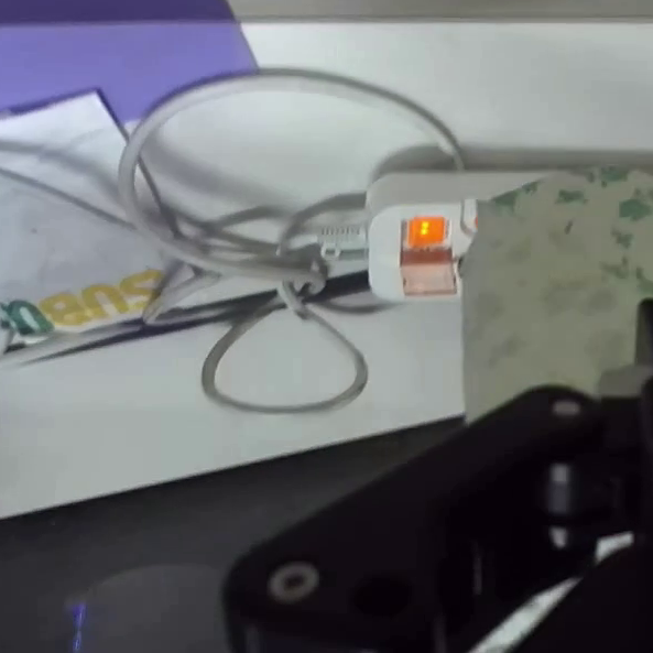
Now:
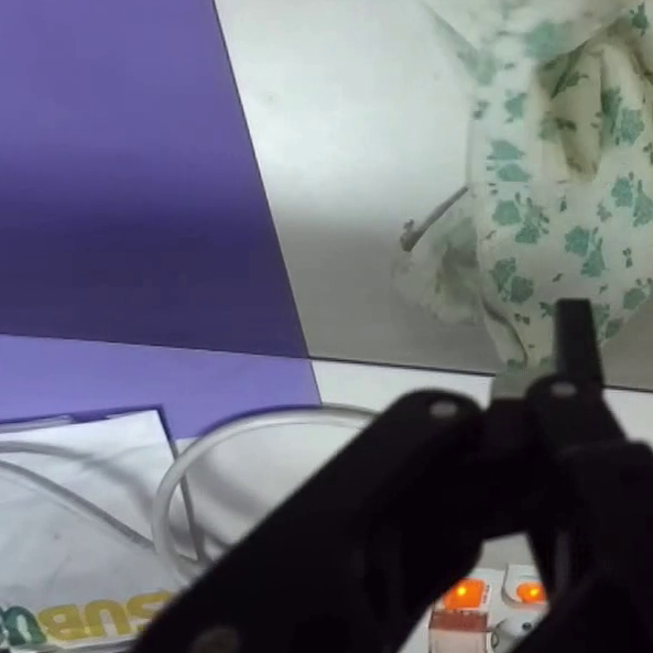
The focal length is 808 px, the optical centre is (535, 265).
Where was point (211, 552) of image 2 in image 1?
[186, 230]
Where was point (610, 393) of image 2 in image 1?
[539, 28]
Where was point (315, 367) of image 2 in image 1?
[245, 29]
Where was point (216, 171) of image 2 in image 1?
out of view
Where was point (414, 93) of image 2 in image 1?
out of view
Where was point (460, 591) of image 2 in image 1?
[424, 231]
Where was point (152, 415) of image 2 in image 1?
[93, 99]
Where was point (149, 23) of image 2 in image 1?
out of view
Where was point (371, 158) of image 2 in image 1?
out of view
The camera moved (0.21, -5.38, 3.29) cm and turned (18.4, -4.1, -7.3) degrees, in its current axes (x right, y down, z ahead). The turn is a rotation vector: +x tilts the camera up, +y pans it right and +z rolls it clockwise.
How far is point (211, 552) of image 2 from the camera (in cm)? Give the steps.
Same point in image 1: (186, 230)
Lens distortion: small
Without the rotation = (186, 230) rotated by (-18.4, 4.1, 7.3) degrees = (234, 450)
Parallax in y = 450 - 552 = -102 px
Pixels from centre = 450 - 265 = 185 px
Depth = (focal length · move down - pixels from centre · move ahead) / parallax = (808 · (-5.38) - 185 · 3.29) / (-102) = (-4347.04 - 608.65) / (-102) = -4955.69 / (-102) = 48.6 cm
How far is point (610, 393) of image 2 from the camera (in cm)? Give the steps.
Same point in image 1: (539, 28)
Lens distortion: small
Without the rotation = (539, 28) rotated by (-18.4, 4.1, 7.3) degrees = (609, 299)
Parallax in y = 299 - 393 = -94 px
Pixels from centre = 299 - 265 = 34 px
Depth = (focal length · move down - pixels from centre · move ahead) / parallax = (808 · (-5.38) - 34 · 3.29) / (-94) = (-4347.04 - 111.86) / (-94) = -4458.9 / (-94) = 47.4 cm
